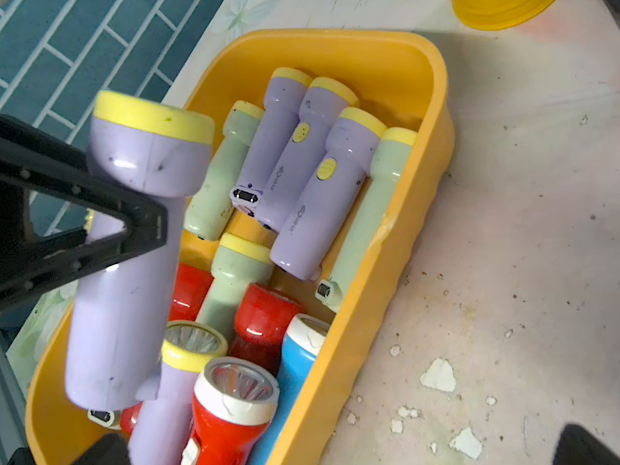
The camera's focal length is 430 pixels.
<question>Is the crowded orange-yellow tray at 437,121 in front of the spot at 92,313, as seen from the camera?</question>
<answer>No.</answer>
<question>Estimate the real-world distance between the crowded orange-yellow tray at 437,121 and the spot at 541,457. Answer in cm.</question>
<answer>17.2 centimeters.</answer>
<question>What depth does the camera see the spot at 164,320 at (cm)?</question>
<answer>20.4 centimeters.</answer>
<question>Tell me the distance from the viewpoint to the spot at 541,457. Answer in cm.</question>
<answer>22.1 centimeters.</answer>
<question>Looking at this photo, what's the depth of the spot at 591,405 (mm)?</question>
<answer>216 millimeters.</answer>
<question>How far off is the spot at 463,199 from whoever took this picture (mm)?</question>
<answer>292 millimeters.</answer>
